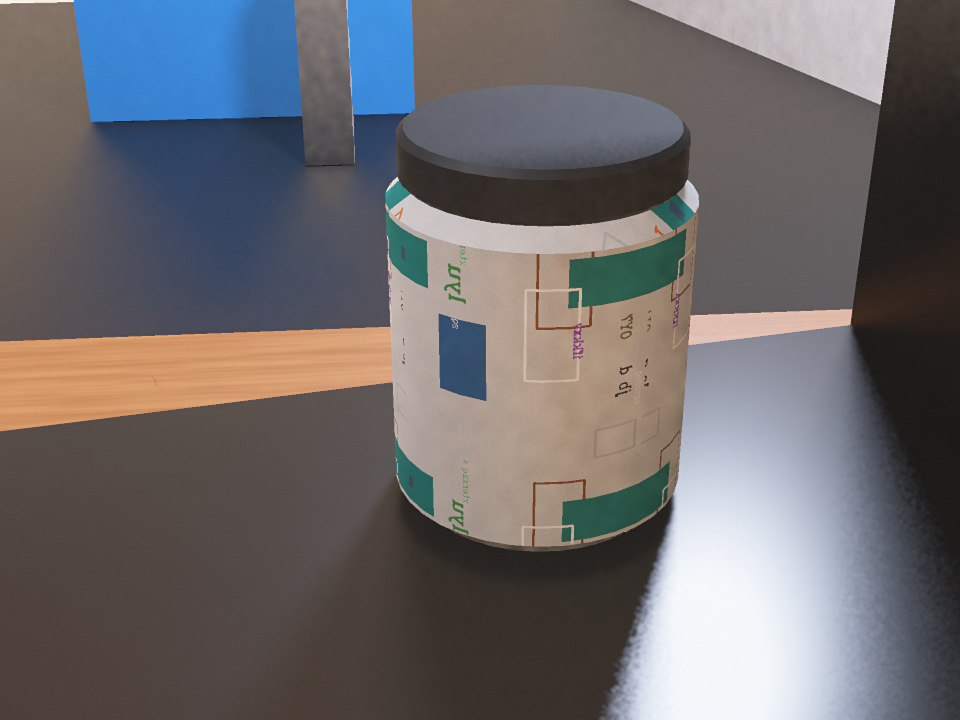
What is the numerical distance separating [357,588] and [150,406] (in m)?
0.15

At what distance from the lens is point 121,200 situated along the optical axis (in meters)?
2.83

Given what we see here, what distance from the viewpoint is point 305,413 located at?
445 millimetres

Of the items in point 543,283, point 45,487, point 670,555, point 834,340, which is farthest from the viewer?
point 834,340

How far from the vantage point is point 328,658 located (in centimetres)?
33.3

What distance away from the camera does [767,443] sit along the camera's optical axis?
1.397 ft

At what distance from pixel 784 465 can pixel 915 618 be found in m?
0.08

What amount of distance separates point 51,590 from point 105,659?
0.118ft

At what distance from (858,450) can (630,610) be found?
11.5 cm

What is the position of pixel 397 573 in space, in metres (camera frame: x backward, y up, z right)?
(-0.365, -0.059, -0.023)

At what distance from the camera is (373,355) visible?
51.4 centimetres

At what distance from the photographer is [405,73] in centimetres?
333.3

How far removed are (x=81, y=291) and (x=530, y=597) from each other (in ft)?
7.20

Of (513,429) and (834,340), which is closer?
(513,429)

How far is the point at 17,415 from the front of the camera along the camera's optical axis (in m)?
0.47

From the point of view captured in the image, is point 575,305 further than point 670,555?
No

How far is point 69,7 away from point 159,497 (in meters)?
4.50

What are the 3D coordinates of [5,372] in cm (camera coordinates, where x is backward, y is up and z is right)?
(-50.3, -0.5, -18.2)

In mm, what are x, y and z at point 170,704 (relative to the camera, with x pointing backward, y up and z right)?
(-319, -84, -75)

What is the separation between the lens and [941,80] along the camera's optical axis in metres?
0.43

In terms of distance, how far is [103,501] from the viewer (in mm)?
398

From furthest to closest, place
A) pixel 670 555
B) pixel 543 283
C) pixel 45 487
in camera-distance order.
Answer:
pixel 45 487 → pixel 670 555 → pixel 543 283
